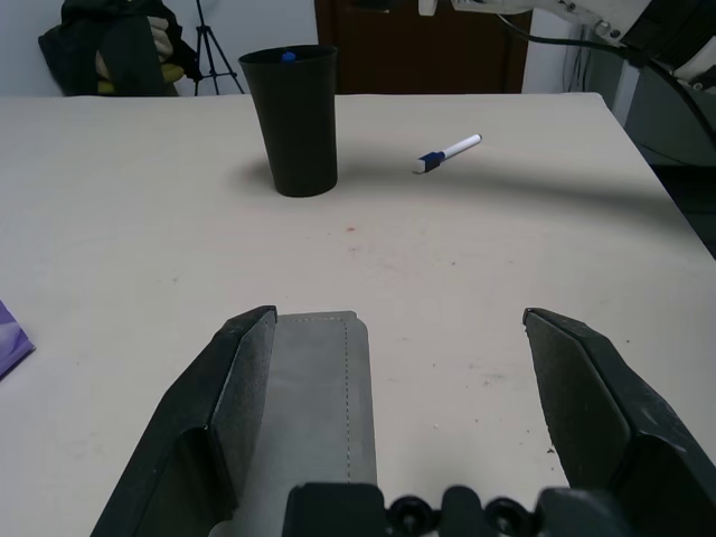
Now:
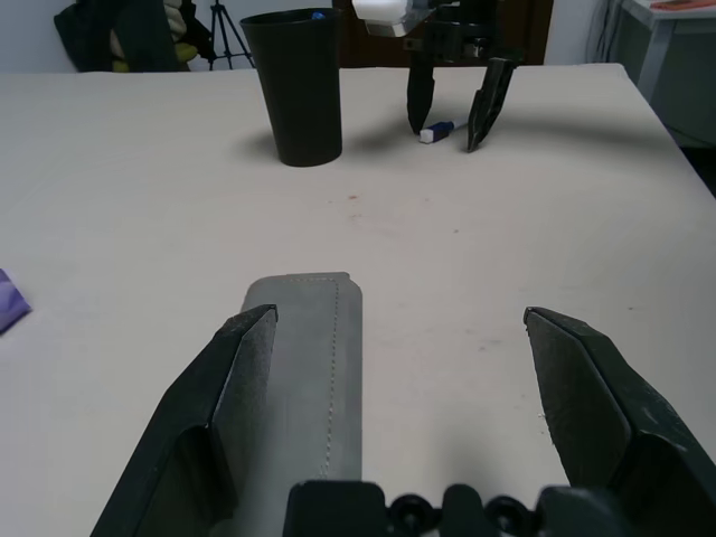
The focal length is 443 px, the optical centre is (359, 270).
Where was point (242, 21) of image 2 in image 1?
[240, 59]
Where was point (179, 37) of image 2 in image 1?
[165, 58]
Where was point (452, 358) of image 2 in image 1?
[458, 394]
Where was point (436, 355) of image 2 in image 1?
[442, 391]
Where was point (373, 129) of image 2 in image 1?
[366, 158]
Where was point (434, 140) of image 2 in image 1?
[426, 170]
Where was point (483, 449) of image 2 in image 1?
[493, 486]
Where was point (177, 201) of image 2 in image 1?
[176, 234]
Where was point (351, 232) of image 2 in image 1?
[352, 265]
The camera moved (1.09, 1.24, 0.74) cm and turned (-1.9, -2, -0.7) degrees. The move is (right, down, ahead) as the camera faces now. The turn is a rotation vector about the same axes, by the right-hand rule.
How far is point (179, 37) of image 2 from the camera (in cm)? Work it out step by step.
Match in image 1: (165, 58)
Lens distortion: small
Without the rotation = (165, 58) rotated by (1.9, 2, 0.7) degrees = (183, 41)
Shift in x = 183 - 179 = 4 px, too small to triangulate
Depth ≈ 167.1 cm
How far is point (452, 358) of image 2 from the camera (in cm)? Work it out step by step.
Match in image 1: (458, 394)
Lens distortion: small
Without the rotation = (458, 394) rotated by (1.9, 2, 0.7) degrees = (472, 381)
Shift in y = 381 - 358 = 23 px
Pixels from centre = 381 - 270 = 111 px
Depth = (focal length × move down - pixels from centre × move ahead) / shift = (443 × 1.24 - 111 × 0.74) / 23 = (549.32 - 82.14) / 23 = 467.18 / 23 = 20.3 cm
